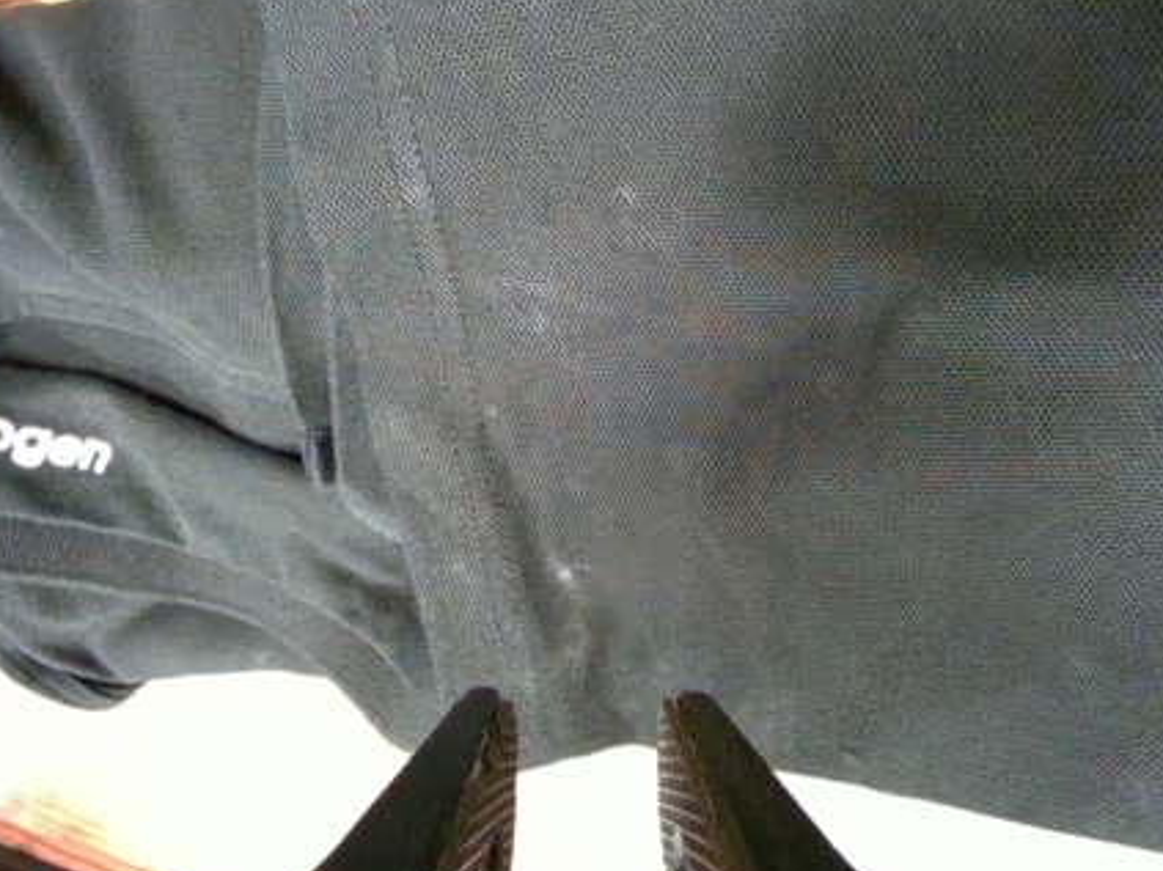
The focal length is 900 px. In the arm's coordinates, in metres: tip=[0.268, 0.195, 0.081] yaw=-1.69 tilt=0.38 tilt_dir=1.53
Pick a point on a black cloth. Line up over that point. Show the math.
Black cloth: at (1070, 567)
Spot straight below the gripper: (740, 439)
Gap right in the image ≈ 0.056 m
Gap up in the image ≈ -0.014 m
Image right, in the arm's axes = (cos(yaw), sin(yaw)) = (cos(-1.69), sin(-1.69)) = (-0.119, -0.993)
Image up, in the arm's axes = (-sin(yaw), cos(yaw)) = (0.993, -0.119)
Move = gap right · image right + gap up · image up = 0.056 · (-0.119, -0.993) + (-0.014) · (0.993, -0.119) = (-0.021, -0.054) m
Target = tip + move = (0.268, 0.195) + (-0.021, -0.054) = (0.247, 0.141) m
Length of the move = √((-0.021)² + (-0.054)²) = 0.058 m
Lined up before moving (within 0.02 m)? 0.058 ≥ 0.02, so no
